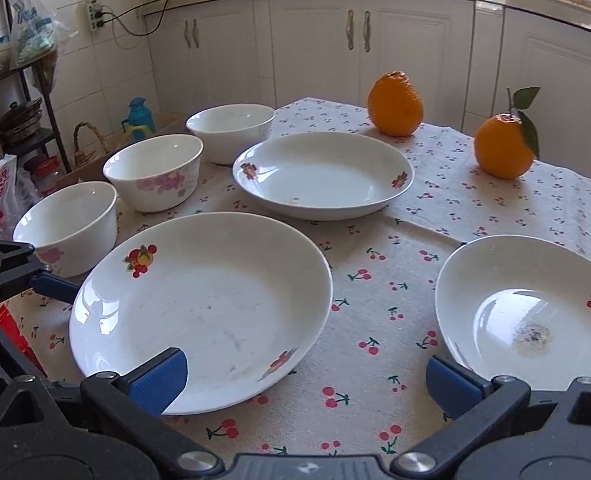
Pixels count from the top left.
Operator: Compare the depth of the point at x=354, y=416 and the point at x=56, y=322. Which is farther?
A) the point at x=56, y=322 B) the point at x=354, y=416
Robot: A)
Operator: If I'm looking through this camera, how far away is the point at x=527, y=277?
A) 258 millimetres B) 433 millimetres
Robot: A)
Operator: How far does the camera sit from the point at x=468, y=228?
A) 690 millimetres B) 332 millimetres C) 159 millimetres
Robot: B)
Operator: How far away from the viewer does the point at x=128, y=13 sit?
A) 1492 millimetres B) 2643 millimetres C) 843 millimetres D) 476 millimetres
Robot: A)
Operator: Estimate the camera's range to the point at x=417, y=103.
A) 474 millimetres B) 749 millimetres
Robot: A)
Operator: From this vantage point, how far off is the point at x=313, y=268?
A) 1123 millimetres B) 2359 millimetres C) 535 millimetres D) 254 millimetres
Robot: D)
